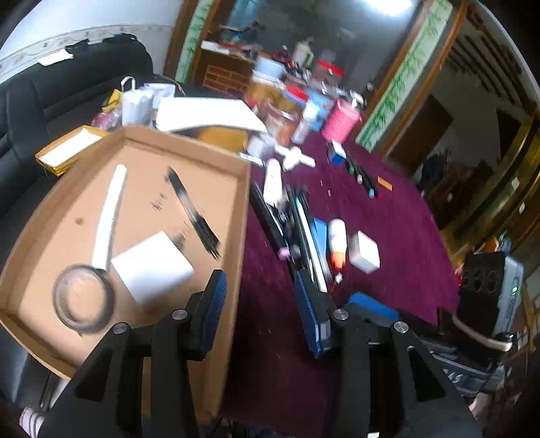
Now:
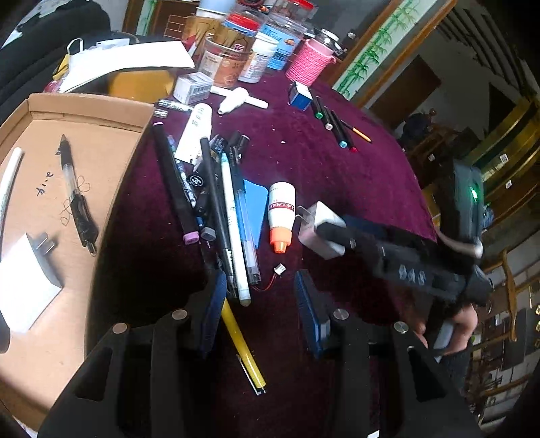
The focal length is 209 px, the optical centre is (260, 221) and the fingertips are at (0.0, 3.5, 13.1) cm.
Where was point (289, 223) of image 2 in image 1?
[344, 248]
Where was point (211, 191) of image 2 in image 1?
[296, 223]
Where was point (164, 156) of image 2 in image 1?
[257, 199]
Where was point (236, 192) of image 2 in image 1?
[310, 225]
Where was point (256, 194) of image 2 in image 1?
[321, 227]
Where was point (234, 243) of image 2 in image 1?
[314, 259]
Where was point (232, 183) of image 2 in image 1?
[306, 218]
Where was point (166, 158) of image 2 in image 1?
[259, 200]
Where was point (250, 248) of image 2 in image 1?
[324, 263]
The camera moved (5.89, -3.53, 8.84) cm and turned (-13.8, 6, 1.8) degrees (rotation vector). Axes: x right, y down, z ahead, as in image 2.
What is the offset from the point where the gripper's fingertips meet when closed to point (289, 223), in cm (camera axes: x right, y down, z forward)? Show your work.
In image 1: (344, 248)
Lens distortion: too large to triangulate
Depth ≈ 19.8 cm
Right of the camera = (x - centre x) * depth / focal length = (289 - 260) * 19.8 / 209 = 2.7 cm
Down from the camera = (y - centre y) * depth / focal length = (223 - 221) * 19.8 / 209 = 0.2 cm
From the fingertips = (right, down, depth) - fingertips = (2.7, 0.2, 19.8) - (0.0, 3.5, 13.1) = (2.7, -3.3, 6.7) cm
If I closed now, would that point be between the fingertips? no
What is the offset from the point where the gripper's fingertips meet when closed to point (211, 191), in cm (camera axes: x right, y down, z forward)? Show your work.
In image 1: (296, 223)
Lens distortion: small
Without the rotation = (296, 223) rotated by (13.8, -6, -1.8) degrees = (274, 171)
Shift in x = 274 - 211 = 63 px
Pixels from centre = 274 - 260 = 14 px
Depth = (focal length * move right - pixels from centre * move ahead) / shift = (209 * 5.89 - 14 * 8.84) / 63 = (1231.01 - 123.76) / 63 = 1107.25 / 63 = 17.6 cm
Right of the camera = (x - centre x) * depth / focal length = (211 - 260) * 17.6 / 209 = -4.1 cm
Down from the camera = (y - centre y) * depth / focal length = (191 - 221) * 17.6 / 209 = -2.5 cm
From the fingertips = (right, down, depth) - fingertips = (-4.1, -2.5, 17.6) - (0.0, 3.5, 13.1) = (-4.1, -6.0, 4.5) cm
If I closed now, would that point be between the fingertips? no
